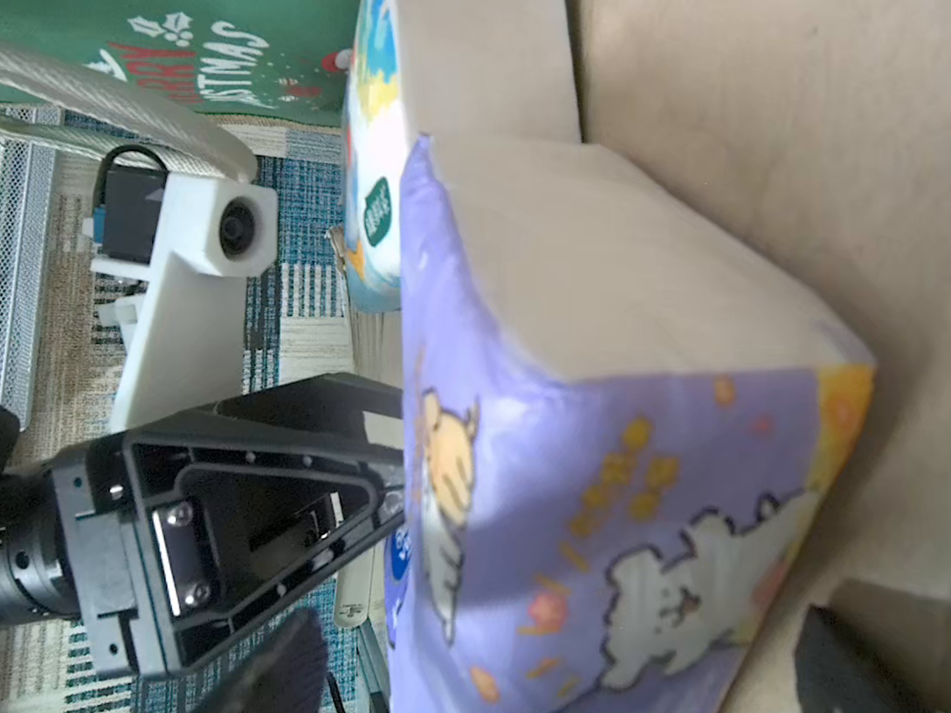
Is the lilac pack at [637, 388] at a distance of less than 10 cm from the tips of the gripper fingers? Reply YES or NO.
YES

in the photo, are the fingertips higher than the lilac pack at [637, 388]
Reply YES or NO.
NO

